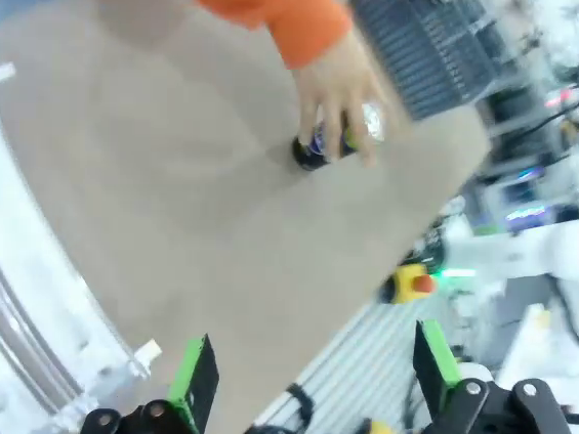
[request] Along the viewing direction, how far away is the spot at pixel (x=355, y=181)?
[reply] Roughly 22.6 inches.
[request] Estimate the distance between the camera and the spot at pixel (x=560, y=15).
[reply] The spot at pixel (x=560, y=15) sits about 79.2 inches away.
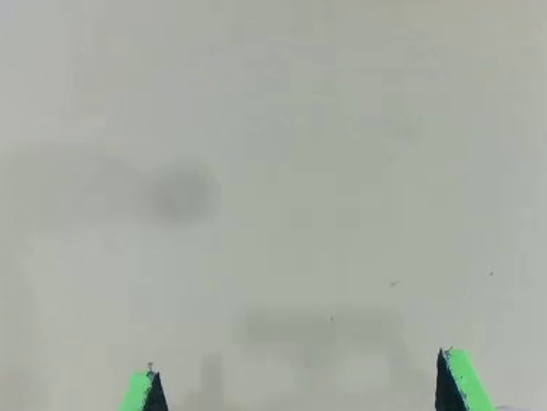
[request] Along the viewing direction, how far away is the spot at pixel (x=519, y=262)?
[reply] Roughly 9.7 inches.
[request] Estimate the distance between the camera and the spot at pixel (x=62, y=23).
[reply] The spot at pixel (x=62, y=23) sits about 11.3 inches away.
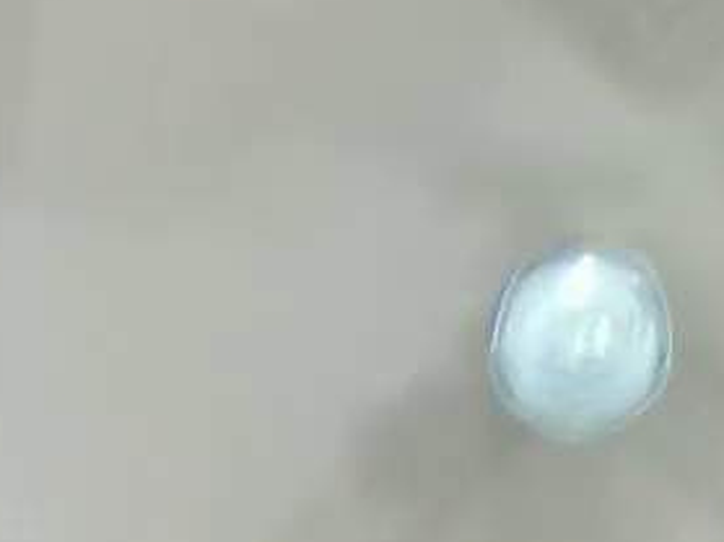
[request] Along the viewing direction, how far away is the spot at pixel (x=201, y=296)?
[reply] Roughly 15.8 inches.
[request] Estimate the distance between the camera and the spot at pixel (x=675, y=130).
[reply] The spot at pixel (x=675, y=130) sits about 14.9 inches away.
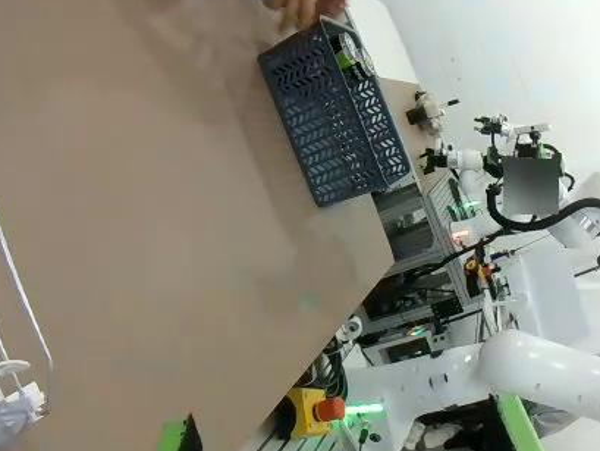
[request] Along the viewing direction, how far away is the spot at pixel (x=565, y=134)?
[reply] Roughly 151.8 inches.
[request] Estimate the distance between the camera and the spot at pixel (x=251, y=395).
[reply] The spot at pixel (x=251, y=395) sits about 21.7 inches away.
